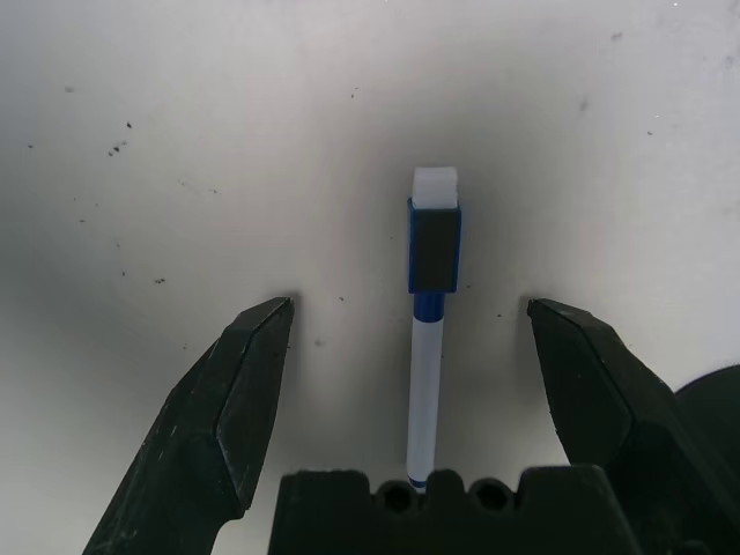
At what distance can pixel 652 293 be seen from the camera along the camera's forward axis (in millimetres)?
132

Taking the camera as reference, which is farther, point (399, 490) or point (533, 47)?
point (533, 47)

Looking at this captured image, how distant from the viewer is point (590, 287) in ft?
0.431

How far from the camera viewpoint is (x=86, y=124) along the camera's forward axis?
0.370 ft

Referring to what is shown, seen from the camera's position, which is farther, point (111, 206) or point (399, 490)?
point (111, 206)

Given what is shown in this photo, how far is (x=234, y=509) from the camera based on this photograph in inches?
3.33

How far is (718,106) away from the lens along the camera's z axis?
108mm

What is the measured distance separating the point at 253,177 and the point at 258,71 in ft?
0.084

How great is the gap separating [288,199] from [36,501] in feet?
0.547

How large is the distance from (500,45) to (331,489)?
0.321 feet

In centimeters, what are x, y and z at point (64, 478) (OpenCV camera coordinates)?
(-11.4, 7.9, 17.4)

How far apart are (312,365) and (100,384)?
0.072 metres

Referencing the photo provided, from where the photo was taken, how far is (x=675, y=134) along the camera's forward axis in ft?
0.366

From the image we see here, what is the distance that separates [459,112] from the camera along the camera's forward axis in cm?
11.0

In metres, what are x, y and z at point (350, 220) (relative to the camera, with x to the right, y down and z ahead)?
(-0.003, -0.014, 0.123)

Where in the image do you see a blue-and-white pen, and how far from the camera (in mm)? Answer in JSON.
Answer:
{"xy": [430, 334], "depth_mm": 135}

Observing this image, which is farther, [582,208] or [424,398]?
[424,398]

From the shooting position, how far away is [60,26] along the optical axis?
0.103m
